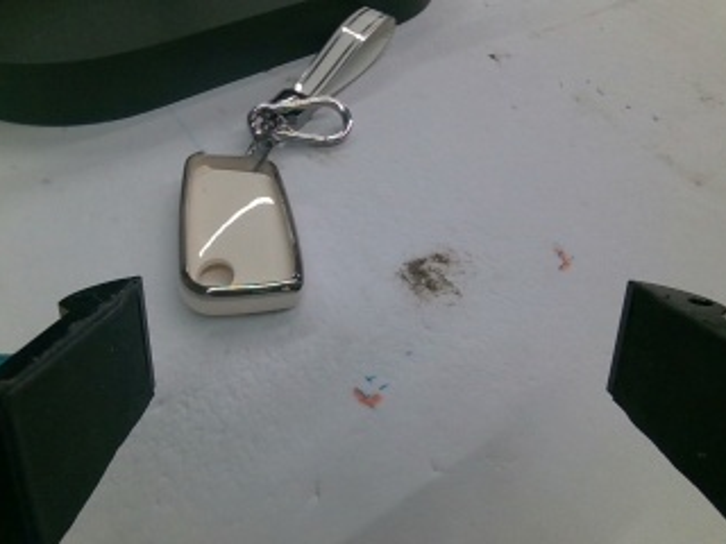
The spot at pixel (198,255) has a depth from the camera of 16.2 cm.
Taking depth into account, the spot at pixel (198,255) and the spot at pixel (291,32) are 13.7 cm apart.
The distance of the spot at pixel (364,275) from the spot at pixel (522,80) is about 15.8 cm.
The distance from the camera to the spot at pixel (368,119) comes out to 23.5 cm.
The spot at pixel (715,121) lies at roughly 26.8 cm from the camera.
The distance from the camera to the spot at pixel (364,275) is 18.4 cm.
The spot at pixel (291,32) is at a depth of 23.9 cm.
